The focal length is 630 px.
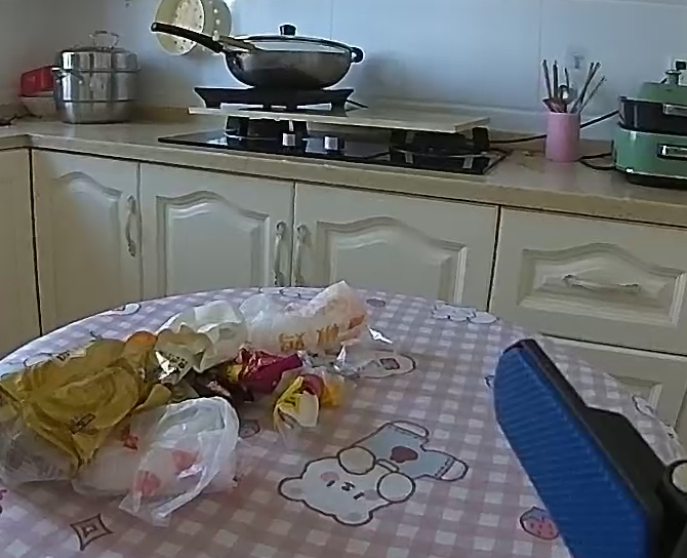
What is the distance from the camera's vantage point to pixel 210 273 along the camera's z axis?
137.7cm

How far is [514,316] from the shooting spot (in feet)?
3.673

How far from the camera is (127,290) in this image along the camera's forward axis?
1.501 meters

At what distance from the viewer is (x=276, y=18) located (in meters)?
1.750

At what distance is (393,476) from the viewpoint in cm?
42.5

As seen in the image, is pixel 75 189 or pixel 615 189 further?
pixel 75 189

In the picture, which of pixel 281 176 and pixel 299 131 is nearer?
pixel 281 176

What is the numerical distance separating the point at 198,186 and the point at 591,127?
967 mm

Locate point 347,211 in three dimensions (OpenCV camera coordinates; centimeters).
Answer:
(0.7, -12.6, 119.6)

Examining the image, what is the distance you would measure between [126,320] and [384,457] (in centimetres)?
33.5

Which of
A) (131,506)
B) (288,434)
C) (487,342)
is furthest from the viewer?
(487,342)

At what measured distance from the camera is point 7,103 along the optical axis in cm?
197.4

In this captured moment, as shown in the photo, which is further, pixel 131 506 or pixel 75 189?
pixel 75 189

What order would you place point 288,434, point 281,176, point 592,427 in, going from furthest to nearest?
point 281,176 > point 288,434 > point 592,427

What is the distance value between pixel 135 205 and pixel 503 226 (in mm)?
840

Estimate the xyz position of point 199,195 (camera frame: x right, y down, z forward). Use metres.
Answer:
(-0.310, -0.179, 1.333)

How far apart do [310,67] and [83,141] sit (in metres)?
0.584

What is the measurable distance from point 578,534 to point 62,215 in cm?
164.8

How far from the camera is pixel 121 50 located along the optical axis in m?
1.974

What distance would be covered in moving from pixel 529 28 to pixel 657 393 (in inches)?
37.22

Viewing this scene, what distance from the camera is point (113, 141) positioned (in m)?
1.408

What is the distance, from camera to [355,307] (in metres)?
0.612

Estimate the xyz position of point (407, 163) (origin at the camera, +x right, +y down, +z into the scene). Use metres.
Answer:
(0.129, -0.225, 1.239)
